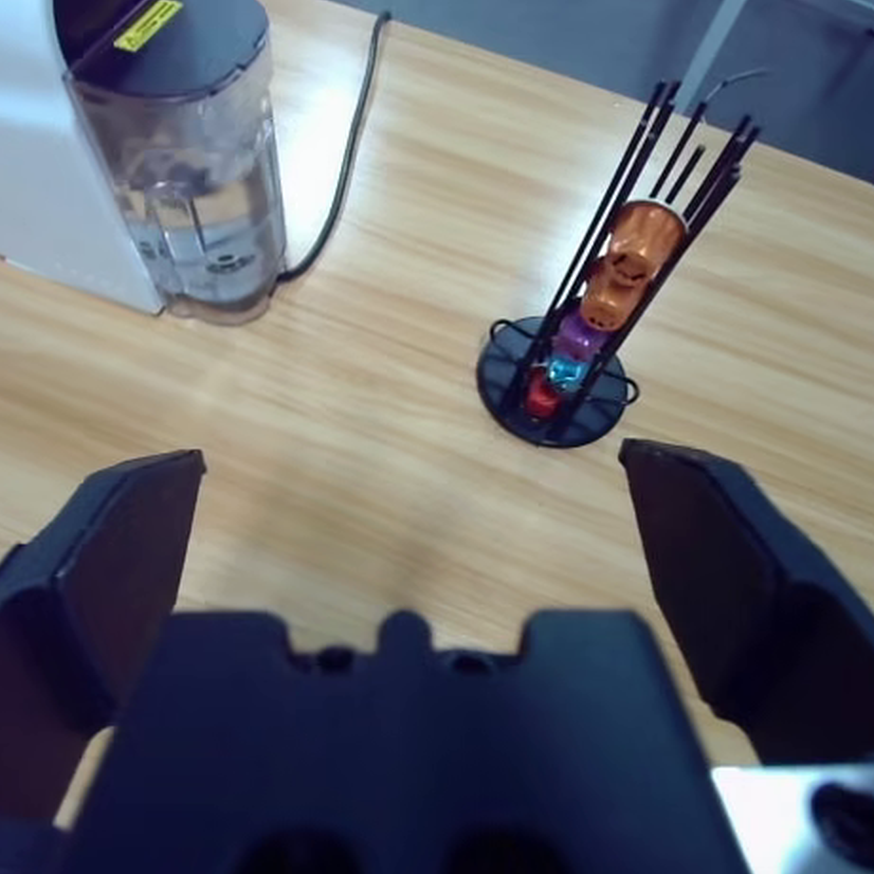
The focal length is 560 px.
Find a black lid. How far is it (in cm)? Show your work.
Pixel: (179, 46)
Edge pixels: (91, 48), (260, 48)
Span in the image = 260 - 91 = 169 px
Actual span ~ 7.9 cm
Depth = focal length * actual span / span in the image = 560 * 7.9 / 169 = 26.2 cm
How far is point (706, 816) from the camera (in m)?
0.04
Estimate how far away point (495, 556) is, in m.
0.36
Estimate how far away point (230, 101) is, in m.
0.27
